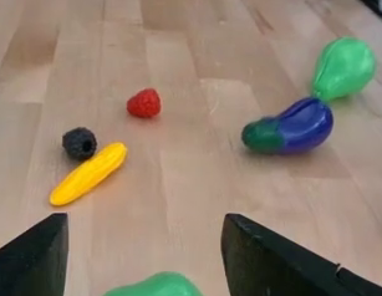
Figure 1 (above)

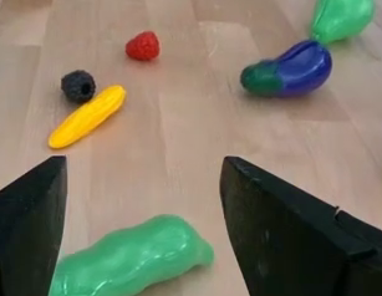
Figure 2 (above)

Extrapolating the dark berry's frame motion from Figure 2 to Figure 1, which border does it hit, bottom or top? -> bottom
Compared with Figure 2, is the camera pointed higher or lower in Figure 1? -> higher
